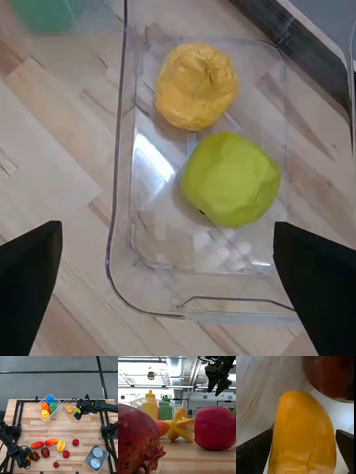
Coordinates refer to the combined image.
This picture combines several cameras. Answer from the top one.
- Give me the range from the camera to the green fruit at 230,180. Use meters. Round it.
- Looks like 0.24 meters.
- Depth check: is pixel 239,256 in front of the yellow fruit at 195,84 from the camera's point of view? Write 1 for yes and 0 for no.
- 0
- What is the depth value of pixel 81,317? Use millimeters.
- It's about 275 millimeters away.
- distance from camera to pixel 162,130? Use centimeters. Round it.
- 31 centimeters from the camera.
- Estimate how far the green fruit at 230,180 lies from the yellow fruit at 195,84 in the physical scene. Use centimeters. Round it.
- ~8 centimeters
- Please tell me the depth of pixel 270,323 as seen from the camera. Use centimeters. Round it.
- I'd say 30 centimeters.
